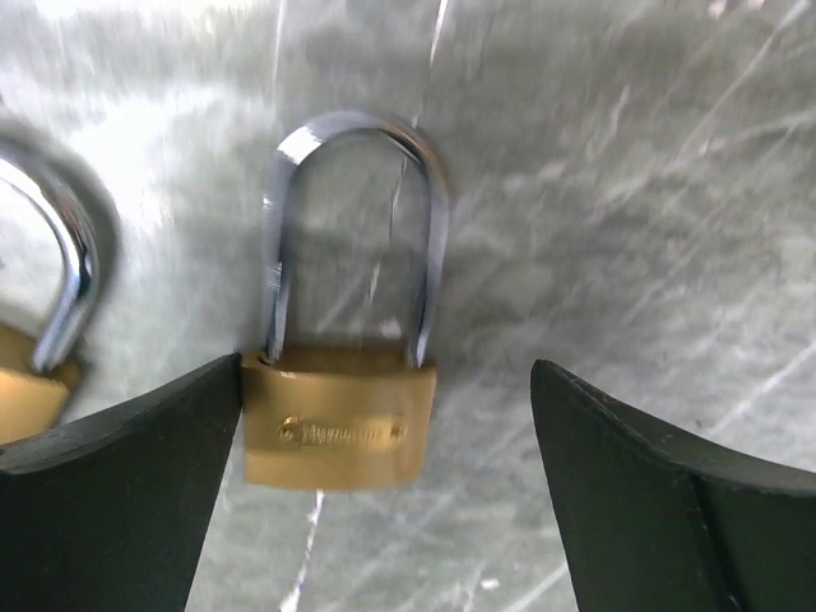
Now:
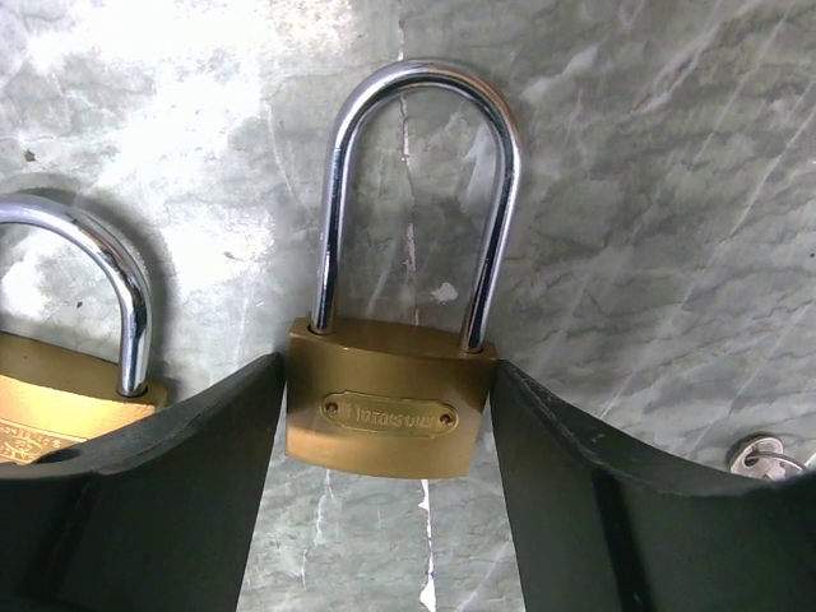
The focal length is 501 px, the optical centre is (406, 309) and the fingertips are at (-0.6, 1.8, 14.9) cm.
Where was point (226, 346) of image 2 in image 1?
[159, 336]
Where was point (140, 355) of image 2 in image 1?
[70, 331]
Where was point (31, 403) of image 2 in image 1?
out of view
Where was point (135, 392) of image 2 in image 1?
[49, 369]
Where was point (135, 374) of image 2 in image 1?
[56, 351]
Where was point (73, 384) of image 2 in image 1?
out of view
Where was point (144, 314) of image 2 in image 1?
[86, 290]
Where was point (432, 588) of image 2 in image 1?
[296, 597]
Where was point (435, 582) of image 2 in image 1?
[301, 591]
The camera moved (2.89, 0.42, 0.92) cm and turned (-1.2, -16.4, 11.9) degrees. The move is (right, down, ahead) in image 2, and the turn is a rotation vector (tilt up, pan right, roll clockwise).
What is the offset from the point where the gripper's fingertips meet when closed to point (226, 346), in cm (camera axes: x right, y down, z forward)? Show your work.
Same point in image 1: (159, 336)
Lens distortion: small
With the camera's turn undone = (159, 336) rotated by (1.2, 16.4, -11.9) degrees = (327, 355)
Disparity in x = 327 − 226 = 101 px
Pixels from centre = 327 − 406 = -79 px
Depth = (focal length × move right − pixels from centre × move ahead) / disparity = (501 × 2.89 − (-79) × 0.92) / 101 = (1447.89 − (-72.68)) / 101 = 1520.57 / 101 = 15.1 cm
Right of the camera = (x − centre x) × depth / focal length = (226 − 406) × 15.1 / 501 = -5.4 cm
Down from the camera = (y − centre y) × depth / focal length = (346 − 309) × 15.1 / 501 = 1.1 cm
Offset = (right, down, depth) − fingertips = (-5.4, 1.1, 15.1) − (-0.6, 1.8, 14.9) = (-4.8, -0.7, 0.2) cm
Would closing now pinch that exact spot? maybe
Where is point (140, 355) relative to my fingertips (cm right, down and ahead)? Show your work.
Same point in image 1: (70, 331)
Lens distortion: small
With the camera's turn undone = (70, 331) rotated by (1.2, 16.4, -11.9) degrees = (257, 365)
Disparity in x = 257 − 140 = 117 px
Pixels from centre = 257 − 406 = -149 px
Depth = (focal length × move right − pixels from centre × move ahead) / disparity = (501 × 2.89 − (-149) × 0.92) / 117 = (1447.89 − (-137.08)) / 117 = 1584.97 / 117 = 13.5 cm
Right of the camera = (x − centre x) × depth / focal length = (140 − 406) × 13.5 / 501 = -7.2 cm
Down from the camera = (y − centre y) × depth / focal length = (355 − 309) × 13.5 / 501 = 1.2 cm
Offset = (right, down, depth) − fingertips = (-7.2, 1.2, 13.5) − (-0.6, 1.8, 14.9) = (-6.6, -0.6, -1.4) cm
Would closing now pinch that exact spot? no
